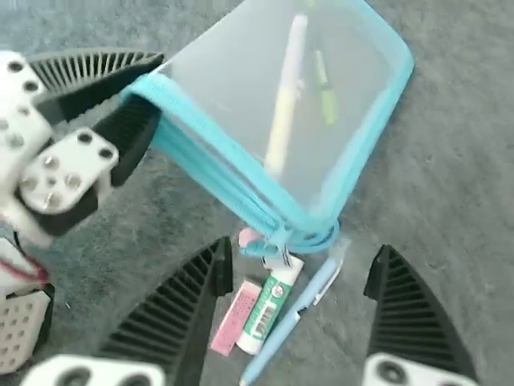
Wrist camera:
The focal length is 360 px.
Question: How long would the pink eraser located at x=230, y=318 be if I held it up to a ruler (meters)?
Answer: My estimate is 0.059 meters.

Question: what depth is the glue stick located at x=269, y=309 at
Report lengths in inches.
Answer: I'd estimate 11.0 inches.

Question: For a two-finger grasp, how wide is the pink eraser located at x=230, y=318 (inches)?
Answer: roughly 0.6 inches

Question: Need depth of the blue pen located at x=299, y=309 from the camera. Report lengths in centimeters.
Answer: Around 29.3 centimeters.

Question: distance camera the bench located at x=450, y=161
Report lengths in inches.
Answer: About 12.3 inches.

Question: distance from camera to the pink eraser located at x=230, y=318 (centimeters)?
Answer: Estimated at 27.8 centimeters.

